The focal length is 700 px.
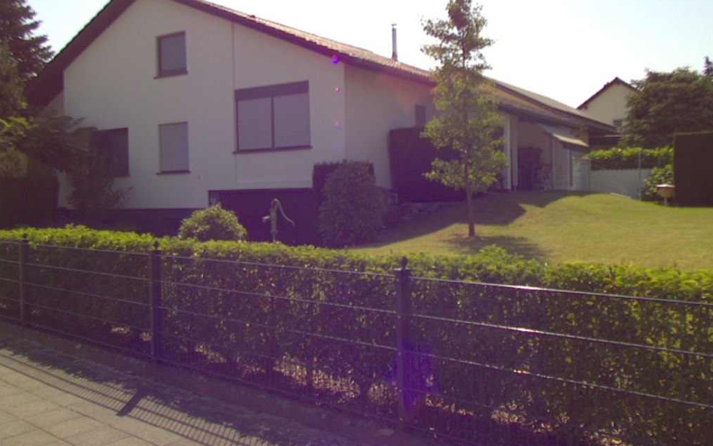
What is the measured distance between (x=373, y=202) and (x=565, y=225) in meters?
4.38

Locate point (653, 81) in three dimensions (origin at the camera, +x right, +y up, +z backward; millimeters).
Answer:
(14084, 6551, -33386)

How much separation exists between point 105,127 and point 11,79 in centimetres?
321

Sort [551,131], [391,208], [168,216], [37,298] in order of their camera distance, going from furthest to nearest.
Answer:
[551,131]
[168,216]
[391,208]
[37,298]

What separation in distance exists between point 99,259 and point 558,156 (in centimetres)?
2248

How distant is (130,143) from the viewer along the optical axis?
20.7 meters

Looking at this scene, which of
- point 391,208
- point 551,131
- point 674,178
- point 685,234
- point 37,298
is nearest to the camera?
point 37,298

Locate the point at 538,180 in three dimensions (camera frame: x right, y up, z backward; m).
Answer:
(6.83, 1.54, -26.48)

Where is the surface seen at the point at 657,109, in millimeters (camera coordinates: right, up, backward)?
(13509, 4961, -31675)

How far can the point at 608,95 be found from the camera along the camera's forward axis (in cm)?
5467

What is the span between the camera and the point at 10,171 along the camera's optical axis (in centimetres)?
1714

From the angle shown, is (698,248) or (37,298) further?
(698,248)

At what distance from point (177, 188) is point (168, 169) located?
0.72 meters

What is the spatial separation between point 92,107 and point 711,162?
21.4 m

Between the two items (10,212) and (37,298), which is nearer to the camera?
(37,298)

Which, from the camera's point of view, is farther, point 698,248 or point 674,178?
point 674,178

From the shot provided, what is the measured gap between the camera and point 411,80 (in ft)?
59.4

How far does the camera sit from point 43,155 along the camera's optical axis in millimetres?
19378

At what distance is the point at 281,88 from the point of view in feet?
58.2

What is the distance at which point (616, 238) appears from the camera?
12.6 metres

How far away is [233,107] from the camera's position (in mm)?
18518

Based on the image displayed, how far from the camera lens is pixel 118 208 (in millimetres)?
21061

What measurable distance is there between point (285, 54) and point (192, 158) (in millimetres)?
4119
